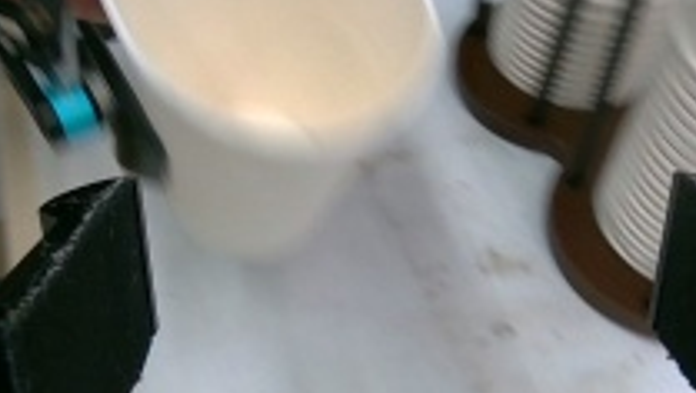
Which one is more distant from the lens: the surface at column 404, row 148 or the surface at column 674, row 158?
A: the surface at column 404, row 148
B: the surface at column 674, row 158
A
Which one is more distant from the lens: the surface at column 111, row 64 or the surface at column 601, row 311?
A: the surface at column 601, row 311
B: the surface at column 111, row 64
A
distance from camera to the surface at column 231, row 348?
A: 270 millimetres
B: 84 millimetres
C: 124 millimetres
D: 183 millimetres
A
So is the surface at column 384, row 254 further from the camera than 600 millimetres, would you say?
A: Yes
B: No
B
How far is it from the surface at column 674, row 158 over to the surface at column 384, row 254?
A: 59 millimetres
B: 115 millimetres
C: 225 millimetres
B
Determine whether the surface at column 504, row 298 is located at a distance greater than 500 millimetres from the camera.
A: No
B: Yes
A
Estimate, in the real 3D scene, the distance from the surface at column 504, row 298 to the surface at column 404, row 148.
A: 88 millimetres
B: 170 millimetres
A
